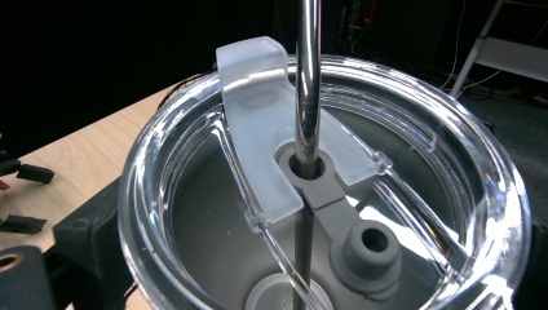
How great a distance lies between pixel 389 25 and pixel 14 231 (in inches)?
73.14

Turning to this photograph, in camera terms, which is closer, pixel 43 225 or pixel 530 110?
pixel 43 225

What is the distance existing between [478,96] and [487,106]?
12.0cm

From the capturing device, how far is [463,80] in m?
1.617

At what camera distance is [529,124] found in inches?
60.32

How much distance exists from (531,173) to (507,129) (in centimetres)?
33.1

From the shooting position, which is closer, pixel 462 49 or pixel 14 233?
pixel 14 233

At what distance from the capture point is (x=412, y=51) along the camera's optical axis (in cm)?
156.5

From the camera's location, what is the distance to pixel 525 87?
5.699ft

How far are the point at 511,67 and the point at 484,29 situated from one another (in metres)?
0.257

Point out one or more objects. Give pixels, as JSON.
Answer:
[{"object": "metal straw", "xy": [308, 78]}, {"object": "frosted slider", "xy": [265, 116]}]

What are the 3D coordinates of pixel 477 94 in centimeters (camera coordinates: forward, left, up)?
(176.3, -129.0, 37.8)

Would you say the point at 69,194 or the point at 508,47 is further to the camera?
the point at 508,47

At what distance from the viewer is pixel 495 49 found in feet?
4.873

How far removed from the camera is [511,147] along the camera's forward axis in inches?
54.95

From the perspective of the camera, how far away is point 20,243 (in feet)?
1.211

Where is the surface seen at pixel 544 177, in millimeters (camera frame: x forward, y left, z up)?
(1254, -1217, -103)

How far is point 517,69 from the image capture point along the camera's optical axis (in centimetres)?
146.2
